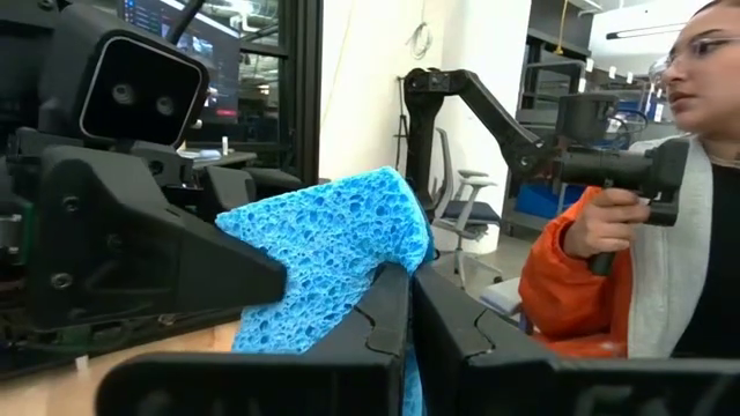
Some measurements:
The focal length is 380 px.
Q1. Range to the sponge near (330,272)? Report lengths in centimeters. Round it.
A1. The sponge near (330,272) sits 12cm from the camera.

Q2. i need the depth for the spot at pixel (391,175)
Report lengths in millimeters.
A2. The spot at pixel (391,175) appears at a camera distance of 115mm.

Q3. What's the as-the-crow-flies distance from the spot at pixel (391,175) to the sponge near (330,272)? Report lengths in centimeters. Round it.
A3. The real-world distance between the spot at pixel (391,175) and the sponge near (330,272) is approximately 4cm.

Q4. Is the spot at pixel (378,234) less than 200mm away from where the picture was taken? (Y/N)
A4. Y.

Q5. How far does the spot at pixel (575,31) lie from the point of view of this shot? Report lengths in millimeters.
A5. The spot at pixel (575,31) has a depth from the camera of 3799mm.

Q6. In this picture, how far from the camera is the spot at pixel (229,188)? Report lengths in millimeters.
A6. The spot at pixel (229,188) is at a depth of 190mm.

